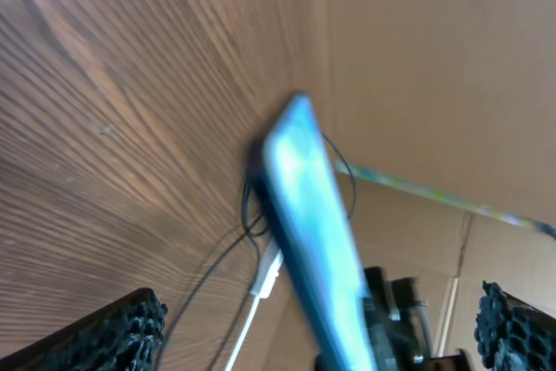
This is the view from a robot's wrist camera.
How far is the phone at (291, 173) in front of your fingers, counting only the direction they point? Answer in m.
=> 0.007 meters
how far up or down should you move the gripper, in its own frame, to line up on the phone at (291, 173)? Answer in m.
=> 0.037 meters up
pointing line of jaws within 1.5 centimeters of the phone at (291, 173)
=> no
